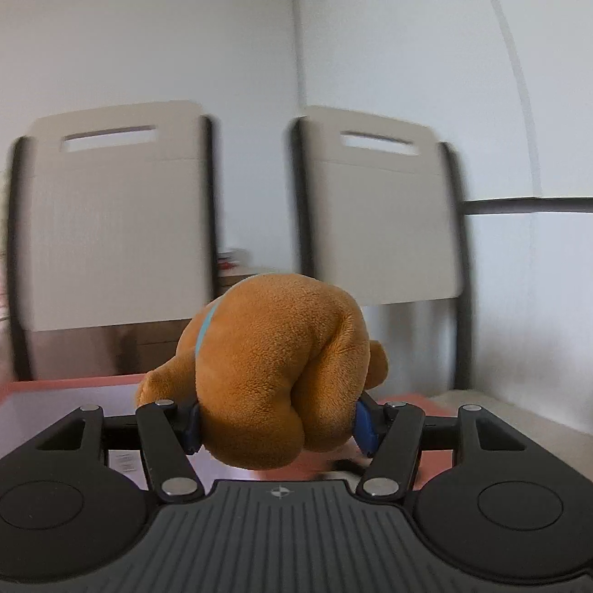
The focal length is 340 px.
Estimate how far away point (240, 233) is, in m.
1.368
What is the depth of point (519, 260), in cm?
47.7
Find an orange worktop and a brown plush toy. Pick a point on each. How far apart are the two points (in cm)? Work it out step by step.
Orange worktop: pixel (69, 388), depth ≈ 39.2 cm
Brown plush toy: pixel (279, 365), depth ≈ 11.0 cm
Difference across the image ≈ 30.1 cm
Depth difference = 39.2 - 11.0 = 28.2 cm
Total distance = √(difference across the image² + depth difference²) = √(30.1² + 28.2²) = 41.2 cm
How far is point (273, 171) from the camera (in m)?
1.370
